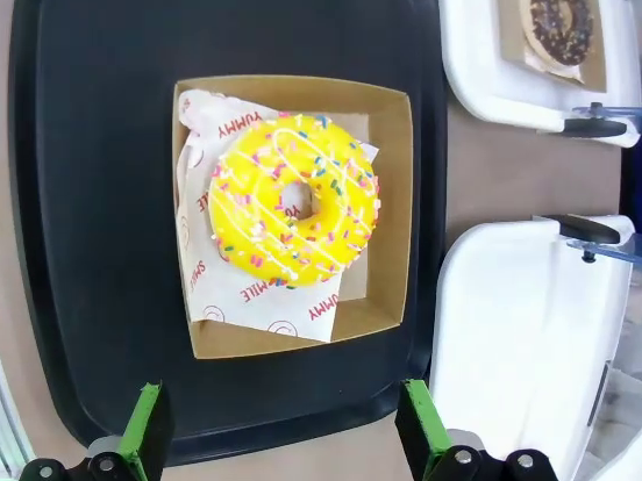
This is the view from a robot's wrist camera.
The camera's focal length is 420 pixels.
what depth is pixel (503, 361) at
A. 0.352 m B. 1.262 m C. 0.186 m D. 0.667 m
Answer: A
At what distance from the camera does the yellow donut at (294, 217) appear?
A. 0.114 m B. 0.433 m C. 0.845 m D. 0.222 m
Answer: D
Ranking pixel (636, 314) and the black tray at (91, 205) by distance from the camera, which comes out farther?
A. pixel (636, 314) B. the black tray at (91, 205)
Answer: A
